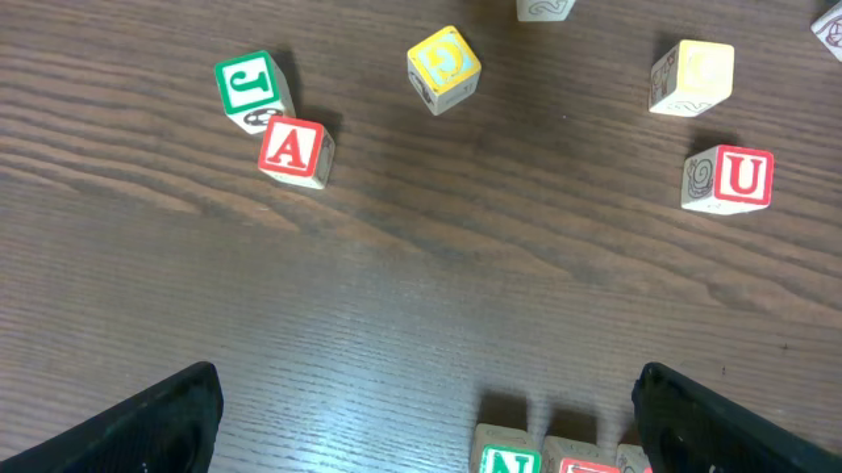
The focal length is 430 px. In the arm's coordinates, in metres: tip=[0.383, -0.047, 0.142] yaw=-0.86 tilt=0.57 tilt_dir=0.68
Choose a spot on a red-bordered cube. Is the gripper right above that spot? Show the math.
Red-bordered cube: pixel (296, 153)
Where the gripper would land: (415, 325)
Offset right in the picture: about -0.064 m
Offset up in the picture: about 0.091 m
Picture right, in the arm's axes = (cos(yaw), sin(yaw)) = (cos(-0.86), sin(-0.86)) = (0.652, -0.758)
Picture up, in the arm's axes = (-sin(yaw), cos(yaw)) = (0.758, 0.652)
Move = offset right * picture right + offset up * picture up = -0.064 * (0.652, -0.758) + 0.091 * (0.758, 0.652) = (0.027, 0.108) m
New position = tip + move = (0.383, -0.047) + (0.027, 0.108) = (0.410, 0.061) m
Length of the move = sqrt(0.027^2 + 0.108^2) = 0.111 m
Lined up (within 0.02 m)? 0.111 >= 0.02, so no
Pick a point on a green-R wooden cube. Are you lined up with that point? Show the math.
Green-R wooden cube: pixel (253, 84)
Where the gripper would land: (415, 325)
Offset right in the picture: about -0.089 m
Offset up in the picture: about 0.128 m
Picture right, in the arm's axes = (cos(yaw), sin(yaw)) = (cos(-0.86), sin(-0.86)) = (0.652, -0.758)
Picture up, in the arm's axes = (-sin(yaw), cos(yaw)) = (0.758, 0.652)
Move = offset right * picture right + offset up * picture up = -0.089 * (0.652, -0.758) + 0.128 * (0.758, 0.652) = (0.039, 0.151) m
New position = tip + move = (0.383, -0.047) + (0.039, 0.151) = (0.422, 0.104) m
Length of the move = sqrt(0.039^2 + 0.151^2) = 0.156 m
Lined up (within 0.02 m)? 0.156 >= 0.02, so no
